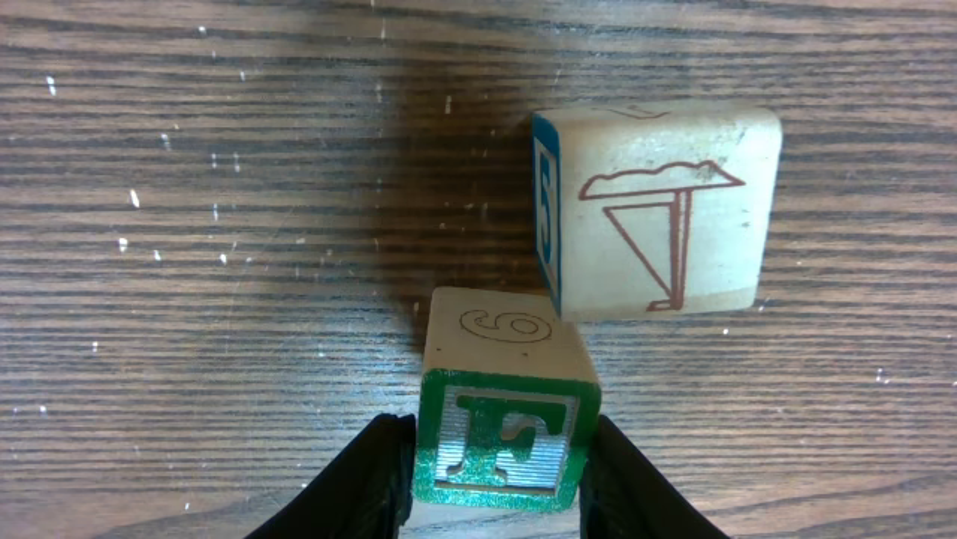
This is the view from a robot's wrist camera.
(1) What side-to-side motion aligns the claw with the red drawing at (606, 186)?
Solution: Right: 18 millimetres.
(2) What side-to-side motion aligns the claw with the cream cube at (655, 171)?
Solution: Right: 25 millimetres.
(3) What side-to-side motion aligns the claw with the green-faced cube at (510, 403)?
Solution: Right: 6 millimetres.
(4) Please tell me how far I should go up or down in the gripper's own frame to center on the red drawing at (606, 186).
Solution: Up: 53 millimetres.
